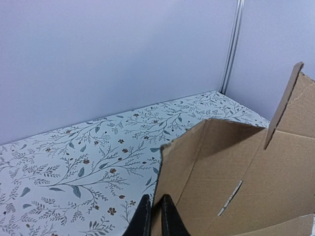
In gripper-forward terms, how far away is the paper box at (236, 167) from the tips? 4.4 centimeters.
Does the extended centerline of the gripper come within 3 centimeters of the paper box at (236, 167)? No.
